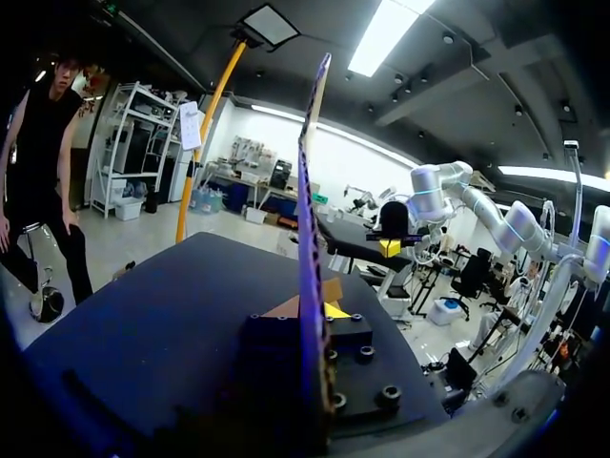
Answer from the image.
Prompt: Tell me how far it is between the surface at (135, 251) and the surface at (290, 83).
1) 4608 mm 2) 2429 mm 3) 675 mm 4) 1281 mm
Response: 1) 4608 mm

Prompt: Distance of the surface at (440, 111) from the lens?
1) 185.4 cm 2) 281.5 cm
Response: 2) 281.5 cm

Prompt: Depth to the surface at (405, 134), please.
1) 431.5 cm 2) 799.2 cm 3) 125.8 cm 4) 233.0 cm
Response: 1) 431.5 cm

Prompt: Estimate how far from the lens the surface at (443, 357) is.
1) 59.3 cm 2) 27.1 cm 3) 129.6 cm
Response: 3) 129.6 cm

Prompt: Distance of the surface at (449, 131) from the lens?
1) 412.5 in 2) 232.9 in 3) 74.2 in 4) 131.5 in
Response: 4) 131.5 in

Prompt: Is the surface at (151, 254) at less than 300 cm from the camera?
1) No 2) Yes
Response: 2) Yes

